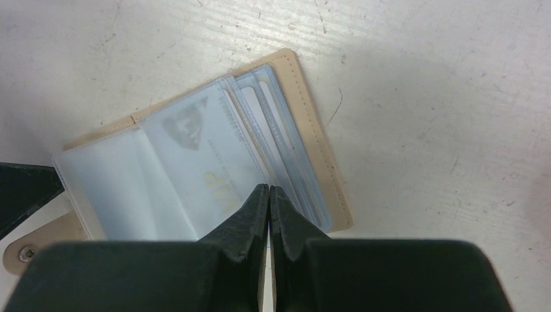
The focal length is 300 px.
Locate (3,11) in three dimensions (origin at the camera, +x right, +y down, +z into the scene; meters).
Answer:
(-0.162, -0.086, 0.176)

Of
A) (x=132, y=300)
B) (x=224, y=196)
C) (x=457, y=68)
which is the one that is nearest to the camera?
(x=132, y=300)

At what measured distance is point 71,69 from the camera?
179mm

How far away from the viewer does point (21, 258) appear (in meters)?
0.17

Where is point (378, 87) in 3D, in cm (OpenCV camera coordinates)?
(5.2, -3.5, 15.3)

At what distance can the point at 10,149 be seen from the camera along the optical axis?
203 millimetres

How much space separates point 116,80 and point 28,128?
3.02 inches

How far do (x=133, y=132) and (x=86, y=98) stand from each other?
38 mm

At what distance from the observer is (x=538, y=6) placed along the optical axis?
0.13 meters

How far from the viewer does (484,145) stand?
15.1cm

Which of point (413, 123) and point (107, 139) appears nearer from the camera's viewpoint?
point (413, 123)

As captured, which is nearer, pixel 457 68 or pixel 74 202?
pixel 457 68

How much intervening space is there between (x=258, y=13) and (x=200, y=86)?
5.0 centimetres

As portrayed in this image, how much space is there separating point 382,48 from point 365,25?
0.01m

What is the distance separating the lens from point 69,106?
0.19 metres

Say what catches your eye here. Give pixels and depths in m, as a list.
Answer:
- credit cards (190, 161): 0.175 m

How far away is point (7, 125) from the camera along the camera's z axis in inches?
7.78

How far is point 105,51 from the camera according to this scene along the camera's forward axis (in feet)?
0.56
